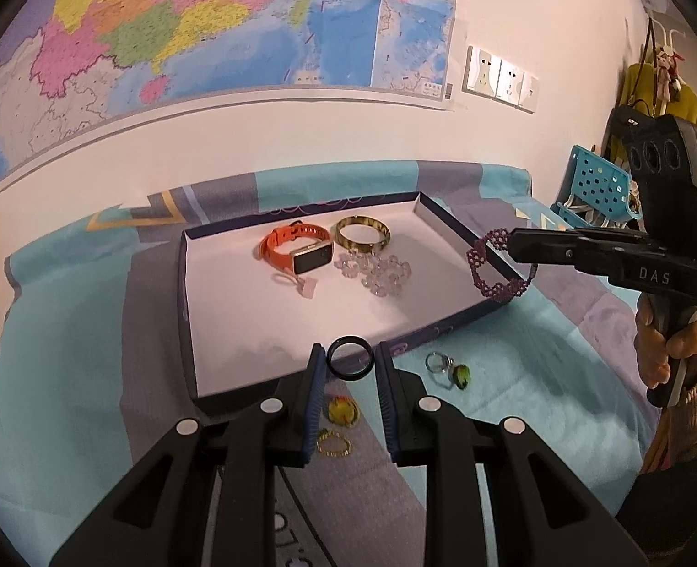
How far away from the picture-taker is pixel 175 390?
0.534ft

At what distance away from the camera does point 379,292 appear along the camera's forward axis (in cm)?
25.1

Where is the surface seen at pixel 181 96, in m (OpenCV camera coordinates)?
(-0.190, -0.212, 0.225)

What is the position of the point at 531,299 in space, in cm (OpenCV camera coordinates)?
(20.6, 1.8, 27.0)

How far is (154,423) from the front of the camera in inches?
5.55

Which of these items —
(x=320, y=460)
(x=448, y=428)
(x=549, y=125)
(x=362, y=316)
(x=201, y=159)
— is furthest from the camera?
(x=549, y=125)

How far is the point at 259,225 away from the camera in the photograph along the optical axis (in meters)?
0.286

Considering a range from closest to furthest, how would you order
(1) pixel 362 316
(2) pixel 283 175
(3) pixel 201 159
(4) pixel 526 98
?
(1) pixel 362 316, (3) pixel 201 159, (2) pixel 283 175, (4) pixel 526 98

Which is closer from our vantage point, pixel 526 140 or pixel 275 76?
pixel 275 76

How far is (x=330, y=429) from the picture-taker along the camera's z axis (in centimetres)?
16.3

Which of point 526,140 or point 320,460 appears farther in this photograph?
point 526,140

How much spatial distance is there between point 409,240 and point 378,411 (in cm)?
20.7

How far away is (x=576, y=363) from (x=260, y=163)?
0.436 meters

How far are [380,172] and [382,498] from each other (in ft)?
1.299

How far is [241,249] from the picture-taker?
279mm

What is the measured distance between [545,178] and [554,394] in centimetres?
72.5

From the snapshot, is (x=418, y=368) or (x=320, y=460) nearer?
(x=320, y=460)

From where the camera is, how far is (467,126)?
1.383 ft

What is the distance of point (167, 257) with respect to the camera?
0.849ft

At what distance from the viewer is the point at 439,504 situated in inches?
1.75

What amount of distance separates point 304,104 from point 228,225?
0.597 ft

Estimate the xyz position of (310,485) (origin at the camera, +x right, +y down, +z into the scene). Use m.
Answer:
(-0.022, 0.119, 0.135)

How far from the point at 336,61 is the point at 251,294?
11.81 inches
